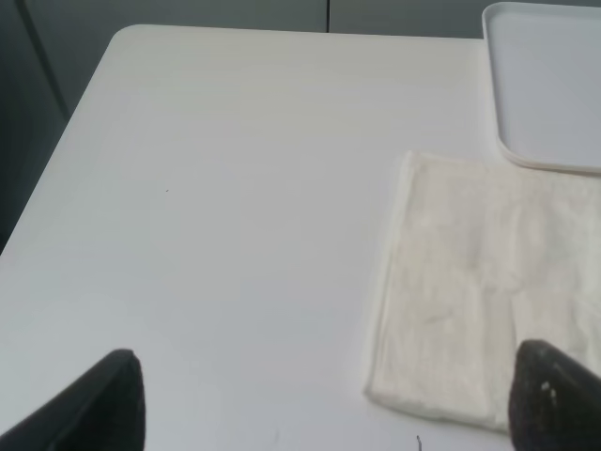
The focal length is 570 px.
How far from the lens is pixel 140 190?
1.673 feet

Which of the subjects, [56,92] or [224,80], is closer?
[224,80]

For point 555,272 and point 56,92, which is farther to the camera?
point 56,92

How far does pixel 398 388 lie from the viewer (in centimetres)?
38.8

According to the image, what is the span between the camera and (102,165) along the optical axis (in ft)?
1.740

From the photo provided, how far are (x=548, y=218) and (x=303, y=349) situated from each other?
24.0 cm

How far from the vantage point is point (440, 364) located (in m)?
0.400

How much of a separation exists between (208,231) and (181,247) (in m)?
0.026

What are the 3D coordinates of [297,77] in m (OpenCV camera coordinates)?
(-0.002, -0.157, 0.619)

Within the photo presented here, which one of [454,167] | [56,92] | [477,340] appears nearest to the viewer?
[477,340]

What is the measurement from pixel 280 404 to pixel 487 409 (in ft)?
0.448

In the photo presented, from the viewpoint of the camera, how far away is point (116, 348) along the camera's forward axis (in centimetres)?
40.9

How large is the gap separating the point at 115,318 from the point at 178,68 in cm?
31.4

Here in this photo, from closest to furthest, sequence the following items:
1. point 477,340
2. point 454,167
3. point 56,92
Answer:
point 477,340
point 454,167
point 56,92

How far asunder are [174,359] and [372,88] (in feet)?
1.157

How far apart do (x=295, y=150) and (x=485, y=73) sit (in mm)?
239

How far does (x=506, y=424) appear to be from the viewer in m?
0.373

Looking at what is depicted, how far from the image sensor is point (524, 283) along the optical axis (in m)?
0.442

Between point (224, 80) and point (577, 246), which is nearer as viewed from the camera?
point (577, 246)

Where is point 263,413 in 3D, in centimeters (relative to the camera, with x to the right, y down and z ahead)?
(-2.3, 12.6, 38.0)

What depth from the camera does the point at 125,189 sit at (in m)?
0.511

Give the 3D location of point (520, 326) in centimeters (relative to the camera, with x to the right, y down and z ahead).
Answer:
(16.1, 7.5, 41.8)

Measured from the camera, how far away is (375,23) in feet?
2.358
